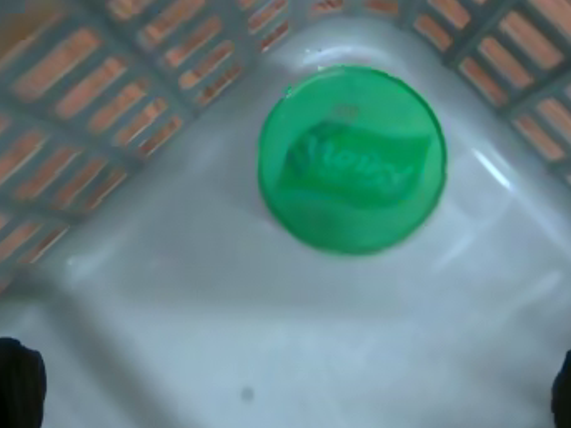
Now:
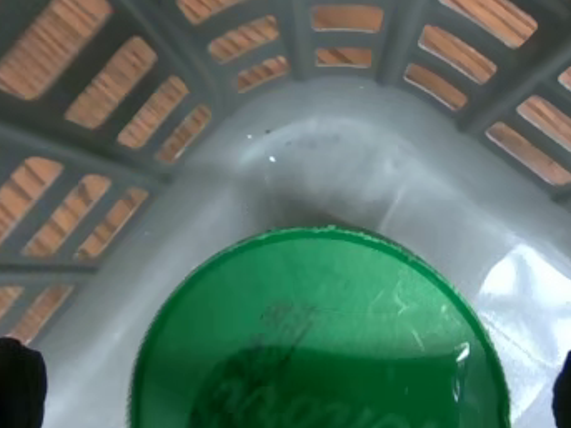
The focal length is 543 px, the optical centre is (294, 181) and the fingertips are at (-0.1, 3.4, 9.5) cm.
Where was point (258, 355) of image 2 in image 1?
[327, 127]
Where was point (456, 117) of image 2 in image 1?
[443, 55]
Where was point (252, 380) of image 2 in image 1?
[321, 138]
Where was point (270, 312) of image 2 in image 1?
[335, 107]
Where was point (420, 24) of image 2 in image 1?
out of view
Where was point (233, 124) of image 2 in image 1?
[300, 38]
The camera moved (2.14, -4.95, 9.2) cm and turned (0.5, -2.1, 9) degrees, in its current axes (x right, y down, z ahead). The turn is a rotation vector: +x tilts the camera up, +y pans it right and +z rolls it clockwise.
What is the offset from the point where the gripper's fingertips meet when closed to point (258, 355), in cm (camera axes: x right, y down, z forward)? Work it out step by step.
Match in image 1: (327, 127)
Lens distortion: small
Corrected for the turn = (327, 127) rotated by (-0.5, 2.1, -9) degrees = (338, 126)
Shift in y = 126 - 355 = -229 px
Pixels from centre = 126 - 181 = -55 px
Depth = (focal length · move down - pixels from centre · move ahead) / shift = (543 · (-4.95) - (-55) · 9.2) / (-229) = (-2687.85 - (-506)) / (-229) = -2181.85 / (-229) = 9.5 cm
Right of the camera = (x - centre x) · depth / focal length = (258 - 294) · 9.5 / 543 = -0.6 cm
Down from the camera = (y - centre y) · depth / focal length = (355 - 181) · 9.5 / 543 = 3.0 cm
Offset = (right, down, depth) - fingertips = (-0.6, 3.0, 9.5) - (-0.1, 3.4, 9.5) = (-0.5, -0.4, 0.0) cm
Would closing now pinch that exact spot? yes
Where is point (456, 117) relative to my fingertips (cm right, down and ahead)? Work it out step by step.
Match in image 1: (443, 55)
Lens distortion: small
Corrected for the turn = (443, 55) rotated by (-0.5, 2.1, -9) degrees = (443, 35)
Shift in y = 35 - 117 = -82 px
Pixels from centre = 35 - 181 = -146 px
Depth = (focal length · move down - pixels from centre · move ahead) / shift = (543 · (-4.95) - (-146) · 9.2) / (-82) = (-2687.85 - (-1343.2)) / (-82) = -1344.65 / (-82) = 16.4 cm
Right of the camera = (x - centre x) · depth / focal length = (456 - 294) · 16.4 / 543 = 4.9 cm
Down from the camera = (y - centre y) · depth / focal length = (117 - 181) · 16.4 / 543 = -1.9 cm
Offset = (right, down, depth) - fingertips = (4.9, -1.9, 16.4) - (-0.1, 3.4, 9.5) = (5.0, -5.3, 6.9) cm
Would closing now pinch that exact spot? no
